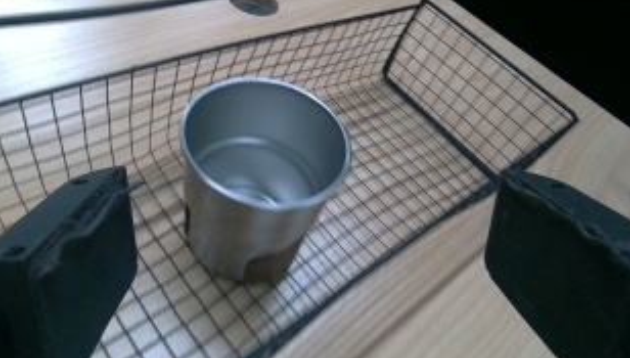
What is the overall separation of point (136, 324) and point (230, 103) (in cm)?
12.1

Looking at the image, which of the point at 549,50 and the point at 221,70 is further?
the point at 549,50

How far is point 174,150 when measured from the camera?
0.957ft

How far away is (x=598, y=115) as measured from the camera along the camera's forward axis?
476 mm

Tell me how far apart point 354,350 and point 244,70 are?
234 millimetres

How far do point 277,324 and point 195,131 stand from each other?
0.110 metres

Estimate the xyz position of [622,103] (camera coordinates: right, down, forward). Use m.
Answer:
(0.547, -0.134, 0.833)

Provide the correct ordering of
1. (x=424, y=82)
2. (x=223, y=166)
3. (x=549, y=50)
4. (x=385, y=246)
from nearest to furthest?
(x=223, y=166) < (x=385, y=246) < (x=424, y=82) < (x=549, y=50)

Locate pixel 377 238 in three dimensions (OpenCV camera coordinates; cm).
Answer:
(4.0, 3.9, 29.1)

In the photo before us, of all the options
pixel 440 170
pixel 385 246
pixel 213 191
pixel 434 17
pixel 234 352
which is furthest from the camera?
pixel 434 17

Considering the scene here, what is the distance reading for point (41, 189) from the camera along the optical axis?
24.9cm

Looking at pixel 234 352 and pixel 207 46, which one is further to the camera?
pixel 207 46

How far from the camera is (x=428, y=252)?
297mm

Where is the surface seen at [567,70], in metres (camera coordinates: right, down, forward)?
(0.477, -0.205, 0.882)

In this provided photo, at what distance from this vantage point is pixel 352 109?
367mm

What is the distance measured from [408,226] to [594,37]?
0.741 m

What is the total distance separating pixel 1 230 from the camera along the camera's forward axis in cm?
22.5

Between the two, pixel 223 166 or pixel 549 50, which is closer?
pixel 223 166

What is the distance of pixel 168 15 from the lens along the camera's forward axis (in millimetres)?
379

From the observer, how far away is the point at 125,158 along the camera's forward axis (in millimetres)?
276

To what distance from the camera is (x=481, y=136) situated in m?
0.393

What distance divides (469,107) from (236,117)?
0.839 feet

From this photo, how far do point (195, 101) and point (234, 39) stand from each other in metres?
0.198
